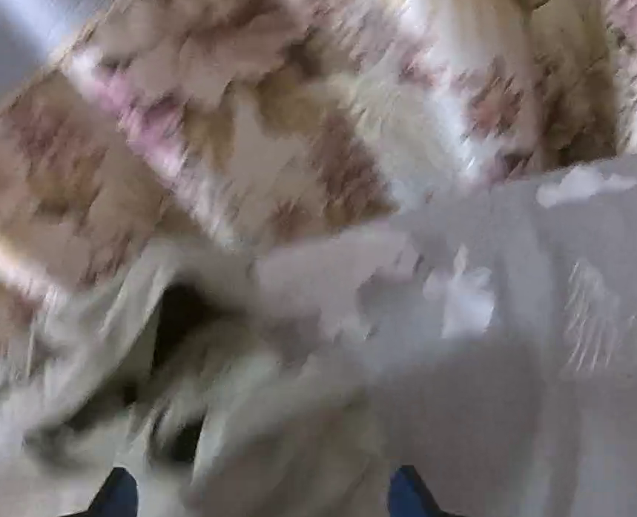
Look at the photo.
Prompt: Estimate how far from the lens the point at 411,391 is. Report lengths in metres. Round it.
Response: ~0.23 meters

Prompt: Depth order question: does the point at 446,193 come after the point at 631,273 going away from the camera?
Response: yes

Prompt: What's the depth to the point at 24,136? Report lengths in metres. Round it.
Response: ~0.39 meters

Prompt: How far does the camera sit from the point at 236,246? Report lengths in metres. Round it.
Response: ~0.43 meters

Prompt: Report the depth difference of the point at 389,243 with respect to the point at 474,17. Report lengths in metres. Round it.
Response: ~0.06 meters

